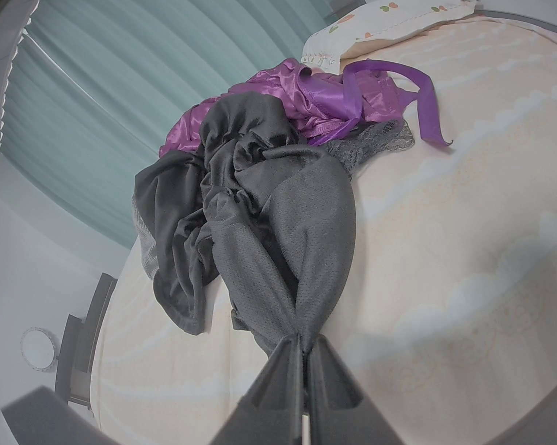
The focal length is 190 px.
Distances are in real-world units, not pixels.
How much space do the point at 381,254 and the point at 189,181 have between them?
0.243m

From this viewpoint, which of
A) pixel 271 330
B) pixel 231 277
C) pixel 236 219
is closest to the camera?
pixel 271 330

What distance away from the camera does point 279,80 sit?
202 mm

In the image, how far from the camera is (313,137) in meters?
0.200

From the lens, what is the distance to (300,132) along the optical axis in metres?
0.201

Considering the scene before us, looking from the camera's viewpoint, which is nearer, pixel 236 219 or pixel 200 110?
pixel 236 219

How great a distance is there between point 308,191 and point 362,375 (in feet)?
0.368

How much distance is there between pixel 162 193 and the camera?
22.9cm

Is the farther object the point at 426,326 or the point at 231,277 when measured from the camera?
the point at 231,277

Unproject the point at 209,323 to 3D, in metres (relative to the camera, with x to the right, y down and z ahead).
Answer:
(-0.066, 0.092, 0.158)

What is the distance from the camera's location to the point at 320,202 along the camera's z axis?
0.117 meters

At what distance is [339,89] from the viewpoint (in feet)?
0.539

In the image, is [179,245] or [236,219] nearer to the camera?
[236,219]

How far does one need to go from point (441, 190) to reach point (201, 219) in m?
0.242

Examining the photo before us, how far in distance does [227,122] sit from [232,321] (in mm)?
243

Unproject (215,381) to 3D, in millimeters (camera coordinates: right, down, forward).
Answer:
(-53, 122, 116)

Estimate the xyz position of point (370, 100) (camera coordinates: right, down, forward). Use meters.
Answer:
(0.085, -0.120, 0.152)

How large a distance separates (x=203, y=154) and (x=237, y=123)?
6.7cm

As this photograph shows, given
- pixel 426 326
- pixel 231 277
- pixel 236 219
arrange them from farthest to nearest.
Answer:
pixel 236 219 > pixel 231 277 > pixel 426 326

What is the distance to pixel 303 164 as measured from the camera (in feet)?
0.567

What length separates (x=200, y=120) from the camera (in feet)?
0.902

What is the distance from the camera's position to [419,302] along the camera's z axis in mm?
68

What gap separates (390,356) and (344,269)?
48 mm
